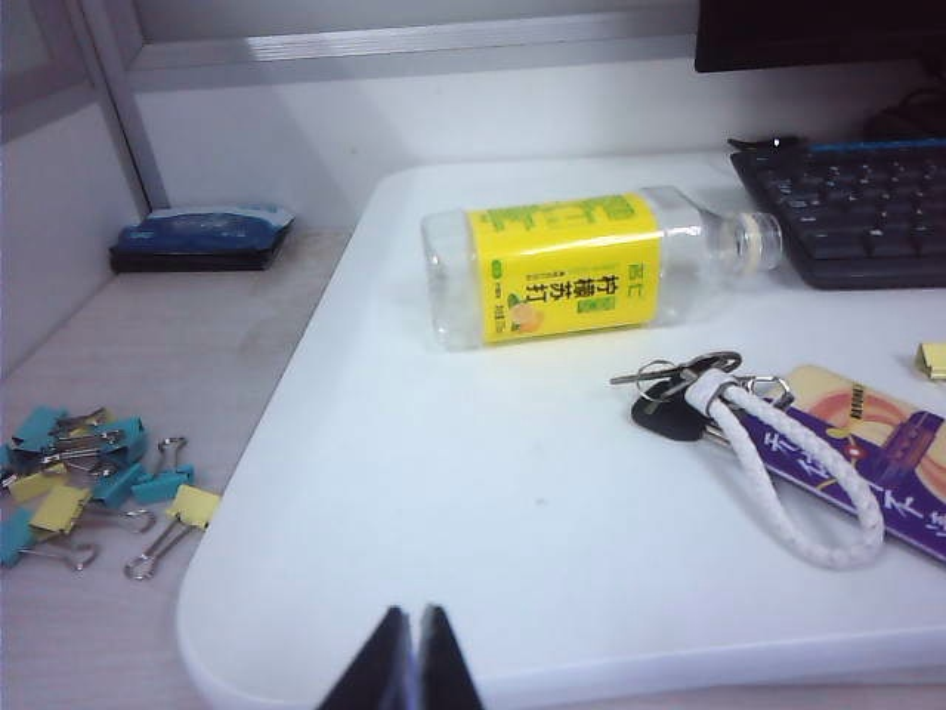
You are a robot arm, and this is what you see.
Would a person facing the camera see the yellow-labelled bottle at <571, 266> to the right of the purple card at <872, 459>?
Yes.

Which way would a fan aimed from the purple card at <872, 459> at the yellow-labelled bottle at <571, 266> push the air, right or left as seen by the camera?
Left.

